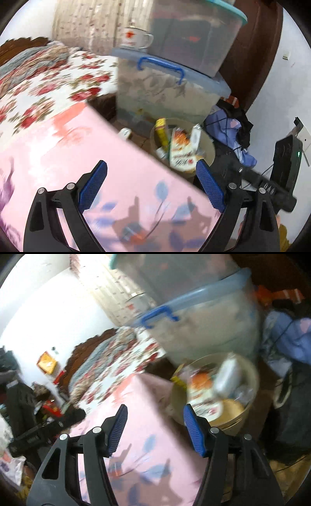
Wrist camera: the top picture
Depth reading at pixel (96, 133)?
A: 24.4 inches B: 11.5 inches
B
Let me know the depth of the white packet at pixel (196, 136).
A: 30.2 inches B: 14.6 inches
B
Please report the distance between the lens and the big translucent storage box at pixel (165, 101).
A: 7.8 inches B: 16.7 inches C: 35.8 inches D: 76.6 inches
B
